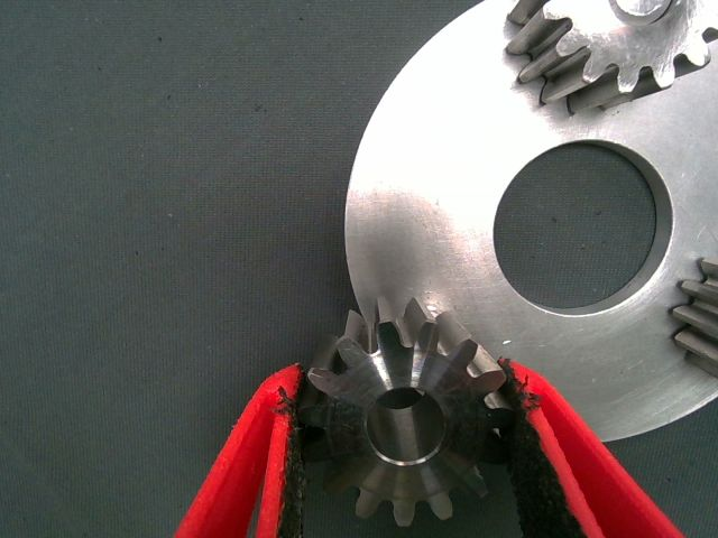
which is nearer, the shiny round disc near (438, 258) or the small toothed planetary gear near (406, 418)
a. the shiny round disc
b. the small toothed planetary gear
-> b.
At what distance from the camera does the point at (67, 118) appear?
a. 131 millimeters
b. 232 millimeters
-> a.
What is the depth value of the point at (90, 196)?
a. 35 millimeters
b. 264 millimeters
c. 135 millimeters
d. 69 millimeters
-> c.
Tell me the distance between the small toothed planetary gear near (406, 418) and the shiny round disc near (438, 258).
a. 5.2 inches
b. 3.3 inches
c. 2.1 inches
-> c.
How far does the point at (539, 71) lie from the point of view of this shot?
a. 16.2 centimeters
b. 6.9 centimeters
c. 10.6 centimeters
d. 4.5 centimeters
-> c.
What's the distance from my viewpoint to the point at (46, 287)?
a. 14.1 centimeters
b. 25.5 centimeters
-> a.
